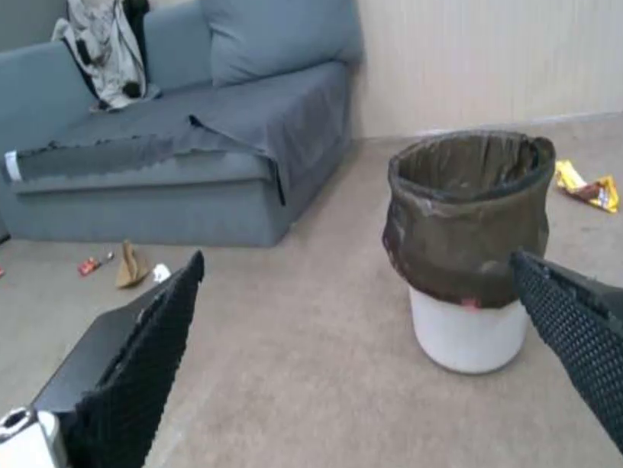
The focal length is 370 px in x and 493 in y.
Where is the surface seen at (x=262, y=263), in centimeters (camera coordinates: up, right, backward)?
(-6.5, -13.9, -107.9)

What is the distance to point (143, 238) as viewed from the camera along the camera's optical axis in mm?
1390

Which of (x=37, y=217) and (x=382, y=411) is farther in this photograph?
(x=37, y=217)

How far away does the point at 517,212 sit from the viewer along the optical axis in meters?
0.499

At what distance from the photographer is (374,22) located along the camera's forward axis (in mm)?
1587

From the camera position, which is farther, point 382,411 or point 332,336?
point 332,336

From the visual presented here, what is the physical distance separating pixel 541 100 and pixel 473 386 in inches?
48.84

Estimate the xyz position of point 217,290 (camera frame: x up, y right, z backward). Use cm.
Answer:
(-11.6, -25.1, -101.1)

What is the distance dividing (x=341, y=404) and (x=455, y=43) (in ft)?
4.235

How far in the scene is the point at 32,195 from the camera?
154.8 cm

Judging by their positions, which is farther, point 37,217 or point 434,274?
point 37,217

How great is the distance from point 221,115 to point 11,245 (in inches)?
46.41

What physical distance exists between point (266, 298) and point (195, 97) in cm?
90.9

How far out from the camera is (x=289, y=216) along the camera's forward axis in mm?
1227

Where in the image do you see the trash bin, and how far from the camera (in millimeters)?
(469,242), 511 millimeters

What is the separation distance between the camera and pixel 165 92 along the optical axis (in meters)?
1.898

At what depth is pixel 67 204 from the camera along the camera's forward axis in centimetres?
147.8

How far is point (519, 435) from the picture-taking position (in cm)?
52.7
